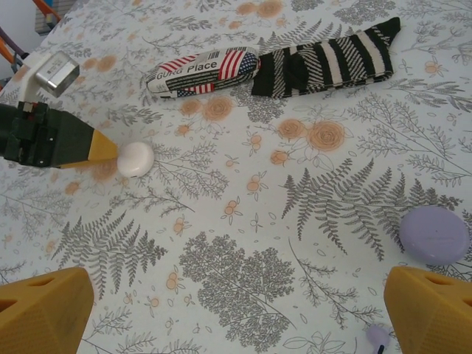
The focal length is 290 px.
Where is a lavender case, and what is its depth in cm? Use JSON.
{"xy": [435, 234], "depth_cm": 23.2}
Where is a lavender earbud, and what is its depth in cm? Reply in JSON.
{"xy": [377, 337], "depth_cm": 22.8}
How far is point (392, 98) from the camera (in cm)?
31.9
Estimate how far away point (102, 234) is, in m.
0.35
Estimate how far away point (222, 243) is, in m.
0.30
